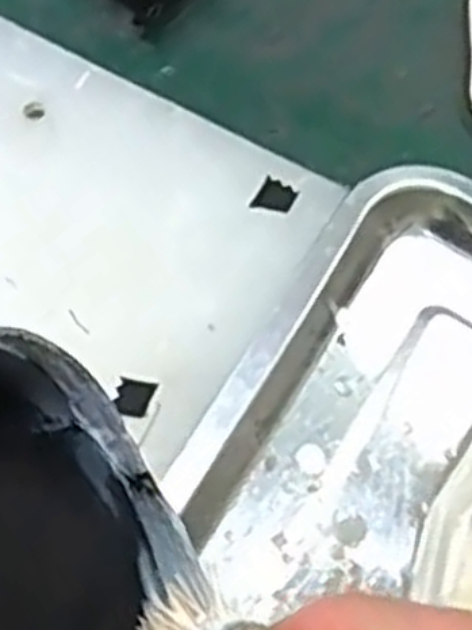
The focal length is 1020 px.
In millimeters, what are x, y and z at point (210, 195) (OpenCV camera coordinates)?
(-12, -55, 461)

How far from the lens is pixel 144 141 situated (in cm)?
46.9

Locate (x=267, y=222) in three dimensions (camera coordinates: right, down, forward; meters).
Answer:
(0.014, -0.042, 0.457)

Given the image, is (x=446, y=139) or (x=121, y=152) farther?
(x=446, y=139)

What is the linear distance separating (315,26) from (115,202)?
6.98 inches

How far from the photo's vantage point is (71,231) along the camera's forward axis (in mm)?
445

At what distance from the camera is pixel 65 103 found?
0.473 meters

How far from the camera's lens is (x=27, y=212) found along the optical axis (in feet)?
1.456

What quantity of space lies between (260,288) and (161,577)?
0.228 m

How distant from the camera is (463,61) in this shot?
0.554 meters

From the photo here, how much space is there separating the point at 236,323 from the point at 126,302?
0.156ft

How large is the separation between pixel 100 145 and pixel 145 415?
132 millimetres

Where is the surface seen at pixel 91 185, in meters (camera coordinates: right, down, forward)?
(-0.066, -0.059, 0.457)

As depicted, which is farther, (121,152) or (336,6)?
(336,6)

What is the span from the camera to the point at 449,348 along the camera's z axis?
451mm

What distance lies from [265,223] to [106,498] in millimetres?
253

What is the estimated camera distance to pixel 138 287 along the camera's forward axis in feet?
1.439

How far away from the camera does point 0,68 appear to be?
0.472m

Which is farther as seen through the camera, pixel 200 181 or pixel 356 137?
pixel 356 137

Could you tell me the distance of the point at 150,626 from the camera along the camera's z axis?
0.732 ft

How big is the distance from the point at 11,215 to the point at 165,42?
0.509 ft
